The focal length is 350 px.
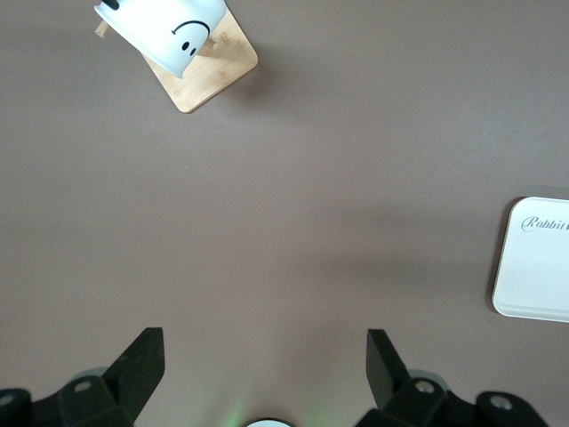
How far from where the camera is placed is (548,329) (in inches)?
24.99

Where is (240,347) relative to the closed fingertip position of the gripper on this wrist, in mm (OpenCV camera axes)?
(-80, 189, 499)

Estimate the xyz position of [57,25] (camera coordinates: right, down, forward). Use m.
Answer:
(-0.389, -0.325, 0.579)

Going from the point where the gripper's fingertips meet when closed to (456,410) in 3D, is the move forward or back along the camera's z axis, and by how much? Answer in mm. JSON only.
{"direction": "back", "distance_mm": 63}

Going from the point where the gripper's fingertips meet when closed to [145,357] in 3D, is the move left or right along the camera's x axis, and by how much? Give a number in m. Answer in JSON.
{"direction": "left", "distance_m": 0.045}

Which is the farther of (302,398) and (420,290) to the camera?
(302,398)

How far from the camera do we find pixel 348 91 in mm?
579

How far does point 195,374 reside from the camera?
0.676 metres

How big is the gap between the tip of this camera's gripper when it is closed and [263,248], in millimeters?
466

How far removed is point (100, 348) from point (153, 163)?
0.382 m

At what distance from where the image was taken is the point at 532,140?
0.582 metres

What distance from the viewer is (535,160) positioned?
587 millimetres

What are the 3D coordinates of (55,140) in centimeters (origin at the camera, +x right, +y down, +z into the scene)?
(-41.4, -13.8, 61.0)

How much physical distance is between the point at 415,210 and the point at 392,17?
323 millimetres

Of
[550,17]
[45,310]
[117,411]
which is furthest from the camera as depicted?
[45,310]

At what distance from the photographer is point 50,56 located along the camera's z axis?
58.7 cm

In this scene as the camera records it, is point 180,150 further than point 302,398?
No

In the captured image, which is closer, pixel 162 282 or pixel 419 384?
pixel 419 384

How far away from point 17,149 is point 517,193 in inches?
35.14

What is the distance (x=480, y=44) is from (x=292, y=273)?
500 mm

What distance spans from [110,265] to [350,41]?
0.585m

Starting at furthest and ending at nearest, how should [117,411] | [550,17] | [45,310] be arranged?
[45,310]
[550,17]
[117,411]

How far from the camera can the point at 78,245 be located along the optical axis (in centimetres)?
64.1

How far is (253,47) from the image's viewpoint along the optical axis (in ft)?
1.879

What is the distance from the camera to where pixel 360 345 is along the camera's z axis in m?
0.654

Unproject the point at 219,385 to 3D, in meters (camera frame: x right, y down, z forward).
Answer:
(-0.135, 0.333, 0.678)

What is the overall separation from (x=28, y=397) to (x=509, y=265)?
69.7 cm
